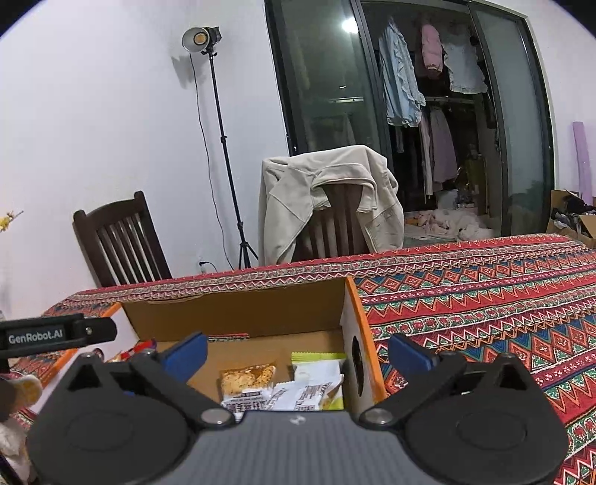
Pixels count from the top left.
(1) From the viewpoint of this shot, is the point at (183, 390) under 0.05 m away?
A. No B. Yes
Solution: A.
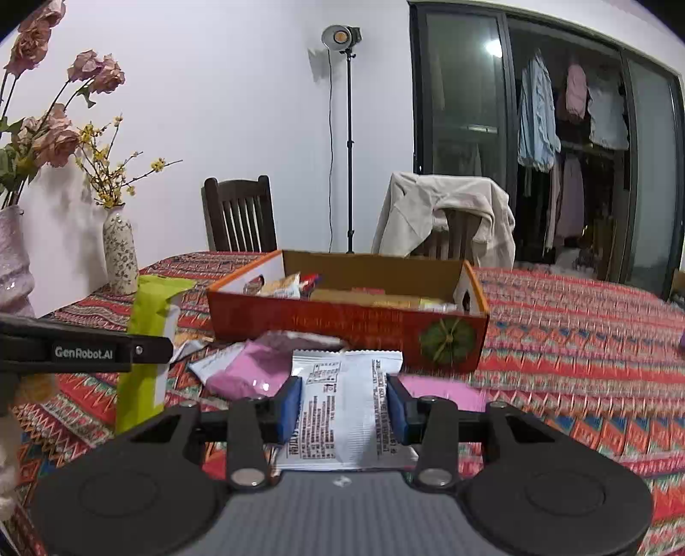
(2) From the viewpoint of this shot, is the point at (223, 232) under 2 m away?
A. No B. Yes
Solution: B.
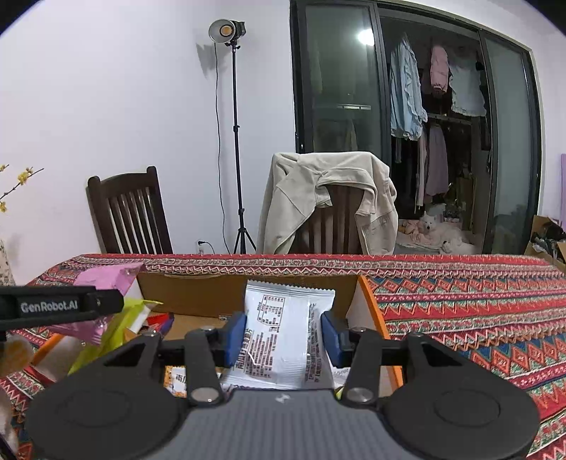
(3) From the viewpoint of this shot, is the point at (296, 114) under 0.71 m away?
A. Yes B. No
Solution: B.
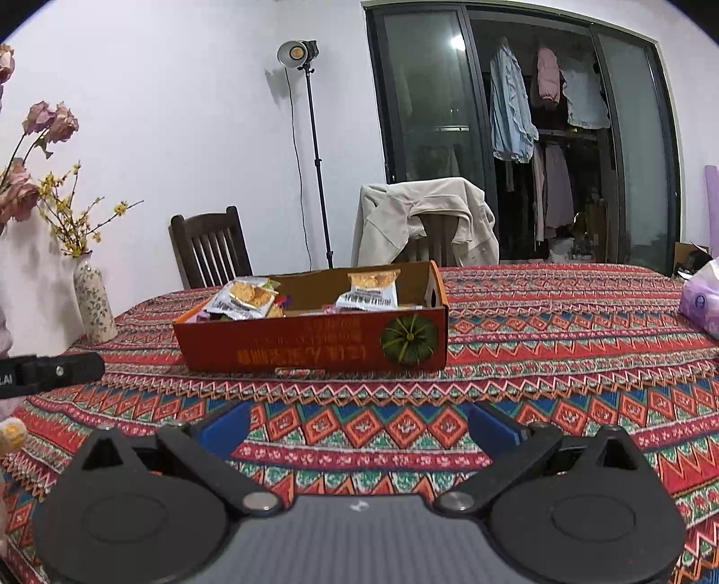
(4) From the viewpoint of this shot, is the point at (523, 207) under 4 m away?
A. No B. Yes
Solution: B.
